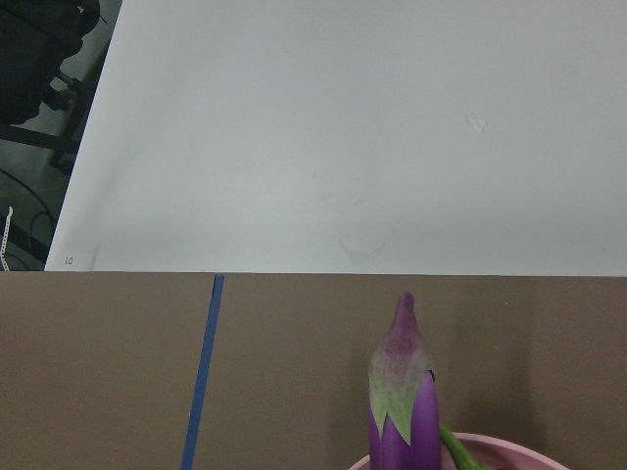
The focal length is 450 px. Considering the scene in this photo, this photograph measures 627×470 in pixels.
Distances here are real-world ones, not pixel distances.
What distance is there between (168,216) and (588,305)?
46.6 centimetres

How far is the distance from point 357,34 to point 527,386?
432mm

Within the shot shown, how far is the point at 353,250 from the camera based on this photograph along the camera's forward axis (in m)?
0.451

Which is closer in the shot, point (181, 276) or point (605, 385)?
point (605, 385)

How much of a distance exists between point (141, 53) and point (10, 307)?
1.418 ft

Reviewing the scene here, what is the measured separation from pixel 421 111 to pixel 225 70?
292mm

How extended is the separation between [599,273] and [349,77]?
326mm

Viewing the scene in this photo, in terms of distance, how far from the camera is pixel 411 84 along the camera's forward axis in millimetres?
482

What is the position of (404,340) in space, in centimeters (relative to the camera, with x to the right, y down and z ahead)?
(4.6, 5.3, 23.1)

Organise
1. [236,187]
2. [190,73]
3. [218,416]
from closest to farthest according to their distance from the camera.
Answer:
[218,416] → [236,187] → [190,73]

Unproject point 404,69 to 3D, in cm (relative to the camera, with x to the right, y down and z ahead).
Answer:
(9.8, -18.2, 49.3)

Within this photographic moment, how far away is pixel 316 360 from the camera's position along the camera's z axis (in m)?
0.325

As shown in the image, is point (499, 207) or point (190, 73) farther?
point (190, 73)

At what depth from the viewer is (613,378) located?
0.249 meters

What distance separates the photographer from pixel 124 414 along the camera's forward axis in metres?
0.383

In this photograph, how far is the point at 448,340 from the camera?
0.292m

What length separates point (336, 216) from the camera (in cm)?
47.1

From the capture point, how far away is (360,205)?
1.521 feet

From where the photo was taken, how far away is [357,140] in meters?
0.491

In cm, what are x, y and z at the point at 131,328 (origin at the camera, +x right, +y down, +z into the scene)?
(-16.3, 8.2, 40.9)

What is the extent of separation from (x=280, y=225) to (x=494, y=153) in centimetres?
22.7

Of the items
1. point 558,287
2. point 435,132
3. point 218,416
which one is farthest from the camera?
point 435,132

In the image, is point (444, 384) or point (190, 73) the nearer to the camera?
point (444, 384)
